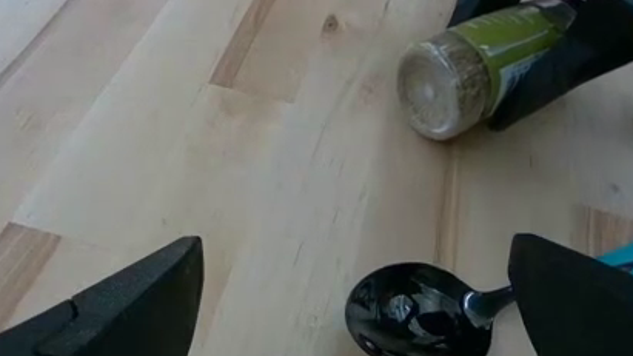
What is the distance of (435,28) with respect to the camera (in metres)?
0.288

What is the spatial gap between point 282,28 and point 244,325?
6.54 inches

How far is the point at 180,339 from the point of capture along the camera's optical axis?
0.093 meters

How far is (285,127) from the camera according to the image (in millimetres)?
231

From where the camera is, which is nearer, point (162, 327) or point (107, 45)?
point (162, 327)

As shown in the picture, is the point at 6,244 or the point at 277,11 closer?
the point at 6,244

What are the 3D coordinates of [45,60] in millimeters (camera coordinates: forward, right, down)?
(240, -132, -57)

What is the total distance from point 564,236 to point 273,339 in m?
0.130

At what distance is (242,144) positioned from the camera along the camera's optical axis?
223 millimetres

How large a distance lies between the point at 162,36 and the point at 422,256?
172 mm

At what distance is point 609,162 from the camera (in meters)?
0.241

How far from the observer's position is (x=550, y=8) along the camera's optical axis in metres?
0.233

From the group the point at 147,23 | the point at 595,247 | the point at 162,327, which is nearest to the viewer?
the point at 162,327

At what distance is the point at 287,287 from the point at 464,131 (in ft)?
0.388

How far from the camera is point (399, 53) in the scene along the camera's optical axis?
27.2 cm

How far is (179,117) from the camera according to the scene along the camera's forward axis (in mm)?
228

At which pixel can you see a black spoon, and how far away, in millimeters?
[421, 321], 157 millimeters

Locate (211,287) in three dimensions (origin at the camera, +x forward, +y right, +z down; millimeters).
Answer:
(183, -38, 40)
